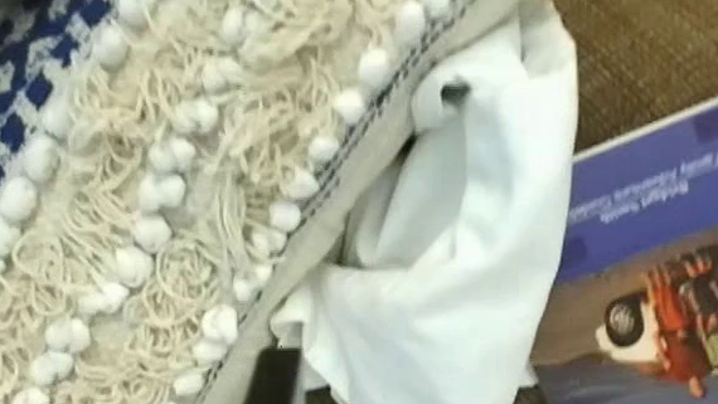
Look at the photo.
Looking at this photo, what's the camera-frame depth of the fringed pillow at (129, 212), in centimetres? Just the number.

37.9

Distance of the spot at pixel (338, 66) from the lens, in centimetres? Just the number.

35.2

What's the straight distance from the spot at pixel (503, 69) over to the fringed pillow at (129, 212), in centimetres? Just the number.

15.9

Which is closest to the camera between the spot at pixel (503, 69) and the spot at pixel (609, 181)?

spot at pixel (503, 69)

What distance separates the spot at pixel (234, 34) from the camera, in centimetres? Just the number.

34.6

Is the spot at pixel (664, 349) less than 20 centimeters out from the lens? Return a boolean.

false

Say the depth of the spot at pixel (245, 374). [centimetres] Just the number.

41.4

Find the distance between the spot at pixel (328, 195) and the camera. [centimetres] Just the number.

38.2

